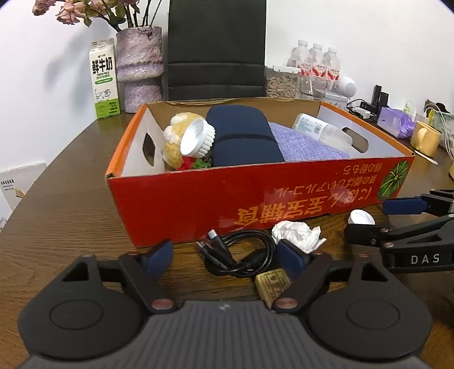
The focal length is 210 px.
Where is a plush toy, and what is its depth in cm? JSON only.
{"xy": [174, 132], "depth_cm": 23.1}
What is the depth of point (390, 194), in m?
0.212
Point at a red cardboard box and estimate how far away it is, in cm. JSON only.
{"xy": [159, 204], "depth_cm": 13.9}
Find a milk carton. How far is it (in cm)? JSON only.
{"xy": [103, 69], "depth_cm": 43.6}
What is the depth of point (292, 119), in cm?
36.7
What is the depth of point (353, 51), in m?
0.566
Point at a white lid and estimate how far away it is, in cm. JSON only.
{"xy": [197, 140], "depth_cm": 19.4}
